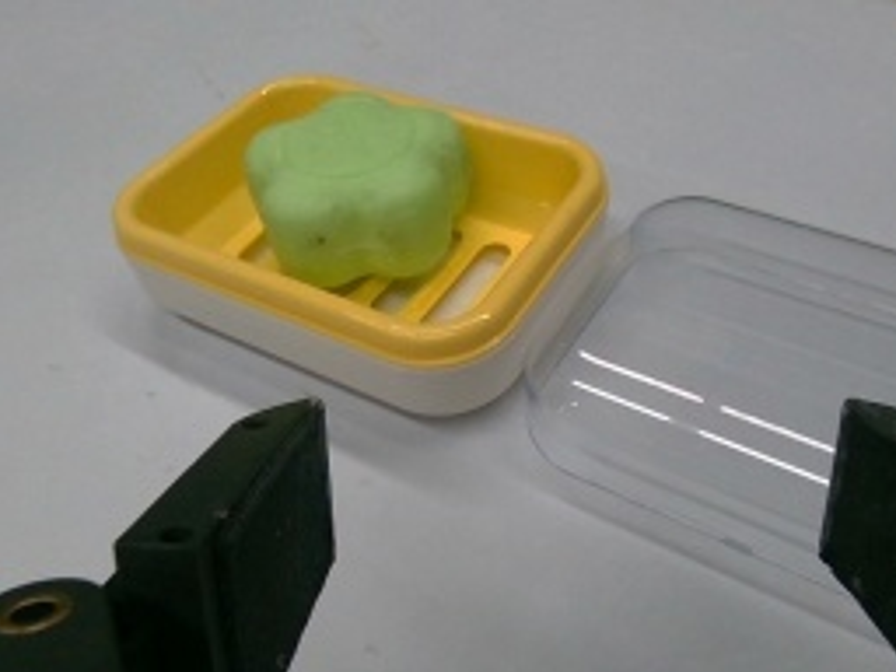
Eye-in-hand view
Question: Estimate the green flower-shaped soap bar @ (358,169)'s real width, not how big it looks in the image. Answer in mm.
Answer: about 59 mm

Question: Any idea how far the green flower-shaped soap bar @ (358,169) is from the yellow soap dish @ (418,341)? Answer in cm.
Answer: about 5.7 cm

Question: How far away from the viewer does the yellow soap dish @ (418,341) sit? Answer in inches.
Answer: about 7.1 in

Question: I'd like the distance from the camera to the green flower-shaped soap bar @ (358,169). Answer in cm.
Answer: about 20.5 cm

